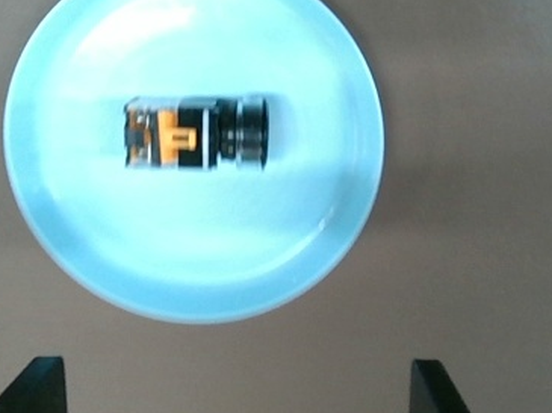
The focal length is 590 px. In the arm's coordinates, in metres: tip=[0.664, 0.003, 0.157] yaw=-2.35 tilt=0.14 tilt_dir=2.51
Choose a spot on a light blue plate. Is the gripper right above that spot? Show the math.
Light blue plate: pixel (220, 245)
Where the gripper would land: (248, 220)
Offset right in the image ≈ -0.016 m
Offset up in the image ≈ -0.014 m
Image right, in the arm's axes = (cos(yaw), sin(yaw)) = (cos(-2.35), sin(-2.35)) = (-0.703, -0.711)
Image up, in the arm's axes = (-sin(yaw), cos(yaw)) = (0.711, -0.703)
Move = offset right × image right + offset up × image up = -0.016 × (-0.703, -0.711) + (-0.014) × (0.711, -0.703) = (0.001, 0.021) m
New position = tip + move = (0.664, 0.003) + (0.001, 0.021) = (0.665, 0.024) m
Distance to move = √(0.001² + 0.021²) = 0.021 m
Lined up (within 0.02 m)? 0.021 ≥ 0.02, so no
